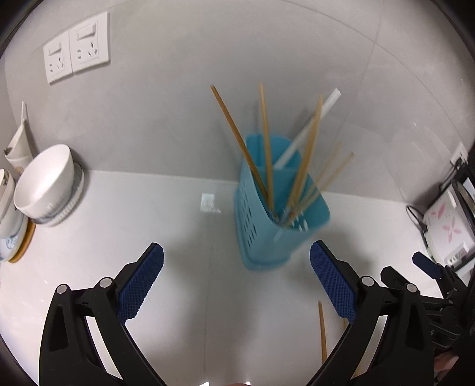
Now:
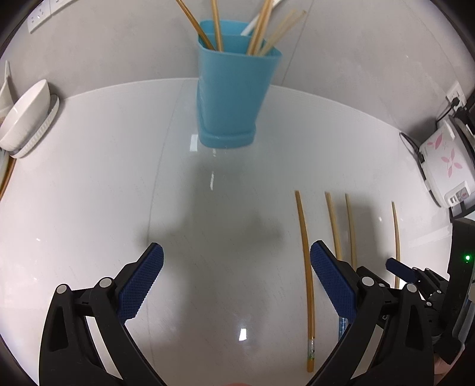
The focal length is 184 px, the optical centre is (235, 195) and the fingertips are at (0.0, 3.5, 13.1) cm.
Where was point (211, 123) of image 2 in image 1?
[255, 255]
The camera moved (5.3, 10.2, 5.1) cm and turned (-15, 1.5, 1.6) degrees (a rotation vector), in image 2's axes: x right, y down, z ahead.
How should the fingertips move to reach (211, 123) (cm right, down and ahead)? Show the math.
In image 1: (255, 255)
Lens distortion: too large to triangulate
Depth: about 20.5 cm
Right of the camera: about -2.8 cm
Down from the camera: about -8.5 cm
From the fingertips = (right, down, depth) - fingertips = (-2.8, -8.5, 20.5) - (0.0, 3.5, 13.1) = (-2.8, -12.0, 7.4) cm
Is that point where the fingertips would close? no
